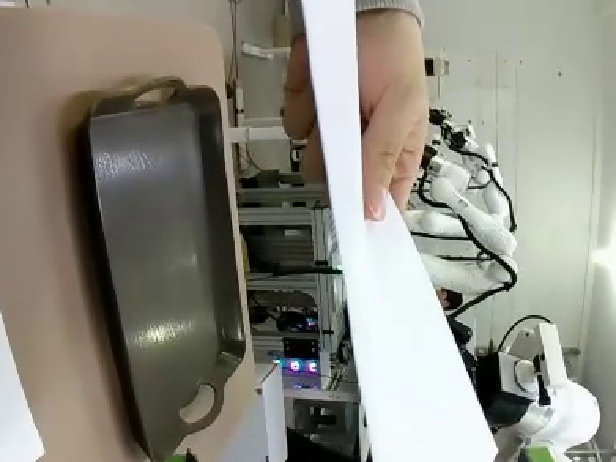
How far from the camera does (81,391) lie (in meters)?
0.489

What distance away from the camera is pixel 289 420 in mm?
2835

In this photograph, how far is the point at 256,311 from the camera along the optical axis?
8.685ft

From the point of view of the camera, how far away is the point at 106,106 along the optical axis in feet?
1.656

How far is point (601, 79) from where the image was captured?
4495 mm

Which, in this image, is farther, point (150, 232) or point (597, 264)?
point (597, 264)

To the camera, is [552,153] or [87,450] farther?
[552,153]

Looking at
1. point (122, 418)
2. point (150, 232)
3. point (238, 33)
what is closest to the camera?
point (122, 418)

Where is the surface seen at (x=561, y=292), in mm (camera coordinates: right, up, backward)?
(2385, -550, -4982)

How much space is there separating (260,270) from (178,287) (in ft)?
5.629

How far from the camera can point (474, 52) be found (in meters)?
4.722

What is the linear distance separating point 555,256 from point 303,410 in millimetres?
3206

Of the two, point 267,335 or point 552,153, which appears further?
point 552,153

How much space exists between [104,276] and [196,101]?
0.290 meters

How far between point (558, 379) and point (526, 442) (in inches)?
5.75

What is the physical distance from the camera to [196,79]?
732mm

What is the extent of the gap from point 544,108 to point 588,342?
7.238ft

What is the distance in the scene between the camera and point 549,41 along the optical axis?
454.0 centimetres

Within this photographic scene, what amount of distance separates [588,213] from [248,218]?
3792 mm

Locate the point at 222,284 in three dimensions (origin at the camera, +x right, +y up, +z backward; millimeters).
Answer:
(-118, -73, -779)

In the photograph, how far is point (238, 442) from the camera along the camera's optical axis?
6.952 feet

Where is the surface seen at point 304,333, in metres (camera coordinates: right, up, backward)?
(-0.015, -0.416, -2.298)

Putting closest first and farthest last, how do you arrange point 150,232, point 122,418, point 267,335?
point 122,418 < point 150,232 < point 267,335
